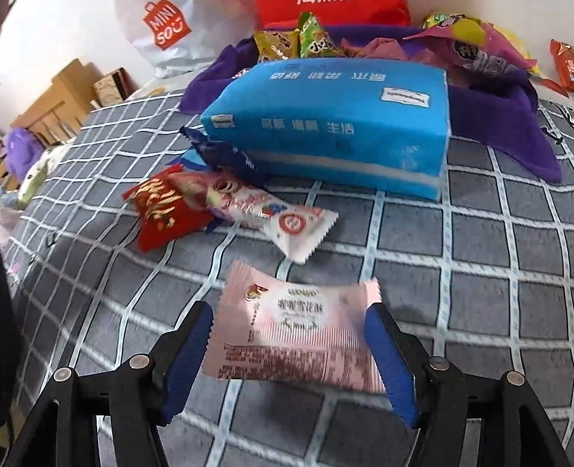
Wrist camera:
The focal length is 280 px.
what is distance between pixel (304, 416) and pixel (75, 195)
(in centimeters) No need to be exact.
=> approximately 34 centimeters
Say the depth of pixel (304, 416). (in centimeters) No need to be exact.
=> approximately 10 centimeters
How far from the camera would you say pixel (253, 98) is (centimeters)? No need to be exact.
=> approximately 16 centimeters
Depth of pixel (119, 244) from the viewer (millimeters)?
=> approximately 192 millimeters
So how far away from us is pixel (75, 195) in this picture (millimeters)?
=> approximately 269 millimeters
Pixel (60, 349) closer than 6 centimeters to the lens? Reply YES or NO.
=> NO
